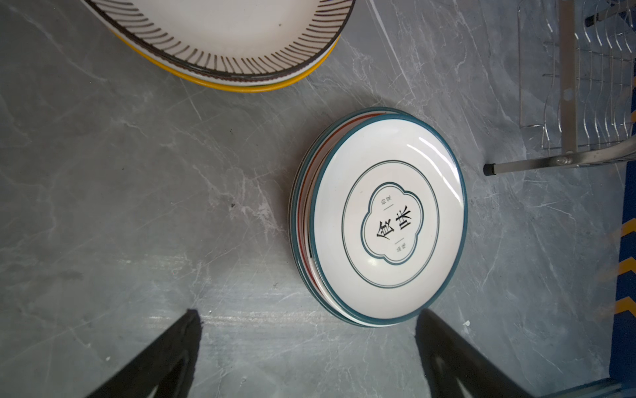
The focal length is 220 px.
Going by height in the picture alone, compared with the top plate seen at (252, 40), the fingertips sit lower.
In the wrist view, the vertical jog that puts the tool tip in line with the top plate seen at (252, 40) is 11.0 cm up.
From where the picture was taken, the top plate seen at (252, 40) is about 17.4 cm away.
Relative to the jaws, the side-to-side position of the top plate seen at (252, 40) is 4.5 cm to the left.
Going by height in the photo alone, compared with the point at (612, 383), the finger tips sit higher.
